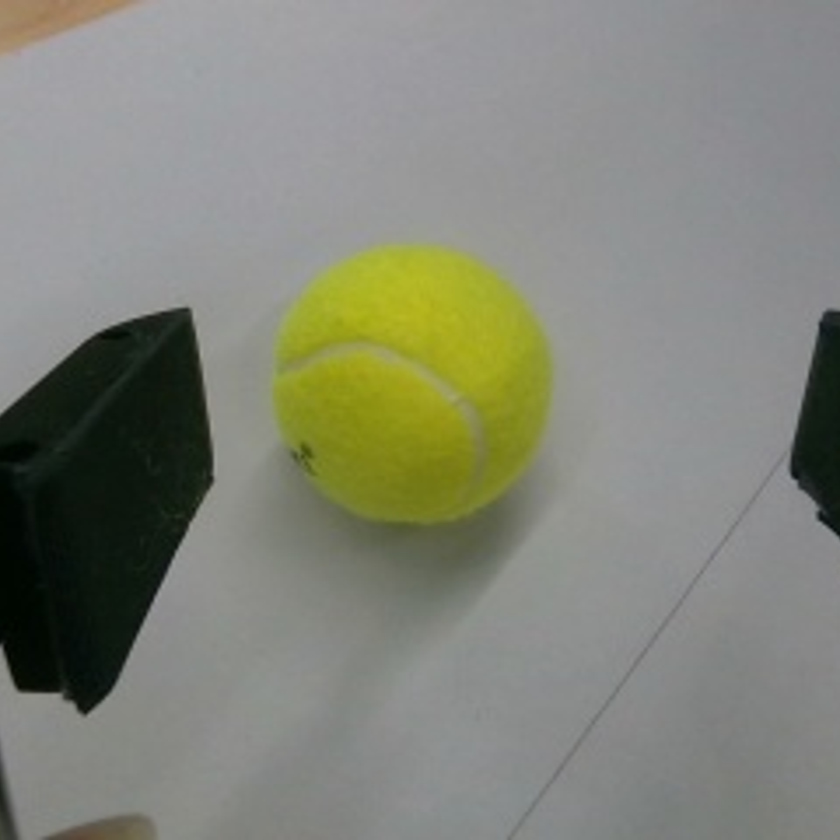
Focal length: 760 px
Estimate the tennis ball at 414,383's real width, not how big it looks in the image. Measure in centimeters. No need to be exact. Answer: Approx. 6 cm.
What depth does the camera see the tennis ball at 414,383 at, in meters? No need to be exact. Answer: Approx. 0.15 m.
